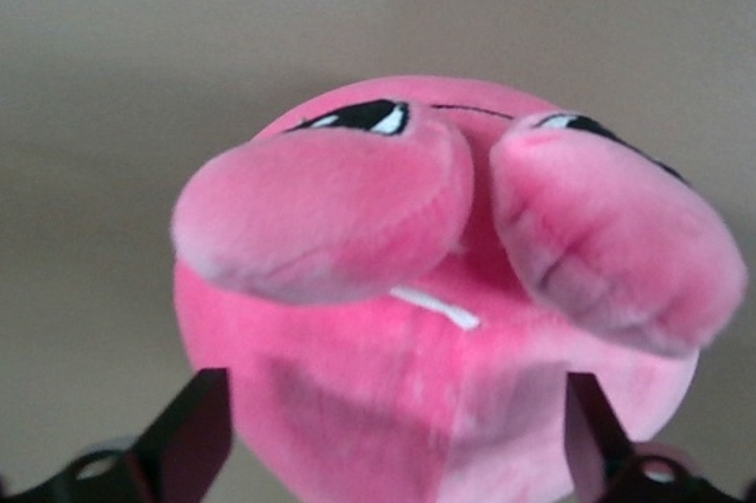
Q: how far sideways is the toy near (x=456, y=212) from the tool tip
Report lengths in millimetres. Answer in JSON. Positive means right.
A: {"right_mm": 13}
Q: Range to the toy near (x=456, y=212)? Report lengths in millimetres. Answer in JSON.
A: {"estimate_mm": 113}
